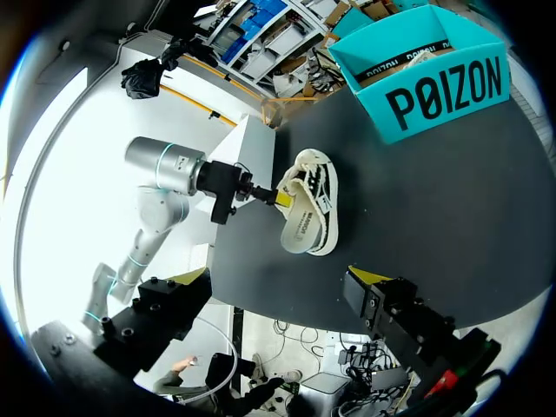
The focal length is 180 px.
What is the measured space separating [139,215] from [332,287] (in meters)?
0.440

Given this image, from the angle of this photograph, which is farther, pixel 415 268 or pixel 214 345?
pixel 214 345

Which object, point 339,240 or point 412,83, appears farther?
point 339,240

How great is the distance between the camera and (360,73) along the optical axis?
0.403 meters

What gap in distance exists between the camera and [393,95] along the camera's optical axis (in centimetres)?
21.9

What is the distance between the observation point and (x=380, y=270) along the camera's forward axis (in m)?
0.272

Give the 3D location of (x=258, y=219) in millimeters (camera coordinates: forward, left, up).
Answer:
(604, 68, -41)

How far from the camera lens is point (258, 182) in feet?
1.889

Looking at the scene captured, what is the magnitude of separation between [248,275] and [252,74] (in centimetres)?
229.6

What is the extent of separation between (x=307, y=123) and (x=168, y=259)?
1510 millimetres

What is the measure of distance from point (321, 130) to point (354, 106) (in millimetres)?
127

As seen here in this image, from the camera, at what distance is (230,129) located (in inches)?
83.22

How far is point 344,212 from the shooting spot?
14.63 inches

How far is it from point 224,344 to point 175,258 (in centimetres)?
103.8

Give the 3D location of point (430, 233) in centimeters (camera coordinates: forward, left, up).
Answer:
(22.2, -25.0, -4.4)

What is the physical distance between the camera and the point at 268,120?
88.05 inches

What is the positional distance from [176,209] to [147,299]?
347mm

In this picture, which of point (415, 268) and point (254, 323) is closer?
point (415, 268)

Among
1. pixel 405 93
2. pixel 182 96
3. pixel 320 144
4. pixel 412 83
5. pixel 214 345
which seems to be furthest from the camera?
pixel 214 345

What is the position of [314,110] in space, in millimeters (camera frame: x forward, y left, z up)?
(572, -123, 337)

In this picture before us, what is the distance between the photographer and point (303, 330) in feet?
3.629

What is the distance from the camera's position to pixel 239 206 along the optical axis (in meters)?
0.729

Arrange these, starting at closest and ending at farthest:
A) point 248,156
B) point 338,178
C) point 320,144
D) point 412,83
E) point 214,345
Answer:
1. point 412,83
2. point 338,178
3. point 320,144
4. point 248,156
5. point 214,345
